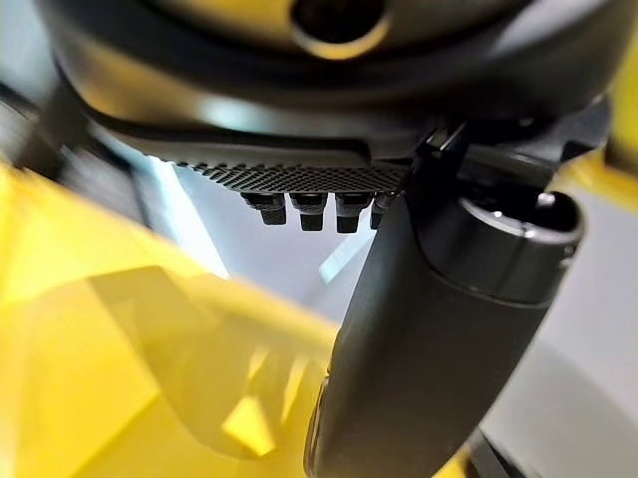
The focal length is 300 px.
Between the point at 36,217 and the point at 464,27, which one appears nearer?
the point at 464,27

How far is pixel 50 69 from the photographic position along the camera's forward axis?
0.485 ft

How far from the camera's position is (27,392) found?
8.7 cm

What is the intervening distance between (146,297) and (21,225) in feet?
0.137

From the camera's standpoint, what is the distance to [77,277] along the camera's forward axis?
0.299ft

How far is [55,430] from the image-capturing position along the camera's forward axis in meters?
0.088

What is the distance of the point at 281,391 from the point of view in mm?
148

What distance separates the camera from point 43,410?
0.088m

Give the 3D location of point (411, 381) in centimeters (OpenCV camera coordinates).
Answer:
(1.6, 2.8, 6.4)

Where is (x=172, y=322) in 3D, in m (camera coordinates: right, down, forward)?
(-0.053, 0.023, 0.100)

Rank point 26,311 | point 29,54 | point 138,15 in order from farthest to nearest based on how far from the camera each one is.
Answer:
point 29,54
point 26,311
point 138,15

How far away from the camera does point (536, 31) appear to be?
0.040 meters

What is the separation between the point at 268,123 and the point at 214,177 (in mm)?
32

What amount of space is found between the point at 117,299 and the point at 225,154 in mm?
65

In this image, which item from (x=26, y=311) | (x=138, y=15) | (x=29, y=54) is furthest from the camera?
(x=29, y=54)

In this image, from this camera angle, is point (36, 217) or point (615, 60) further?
point (36, 217)

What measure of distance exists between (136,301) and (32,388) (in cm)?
3.7

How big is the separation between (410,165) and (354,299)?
36 mm

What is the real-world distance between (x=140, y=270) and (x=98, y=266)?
0.012 metres

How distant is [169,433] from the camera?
0.108 meters

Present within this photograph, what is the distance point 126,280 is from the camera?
9.8 centimetres

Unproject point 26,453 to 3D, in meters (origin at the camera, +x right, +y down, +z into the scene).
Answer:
(-0.089, 0.058, 0.084)

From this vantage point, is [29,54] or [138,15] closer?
[138,15]
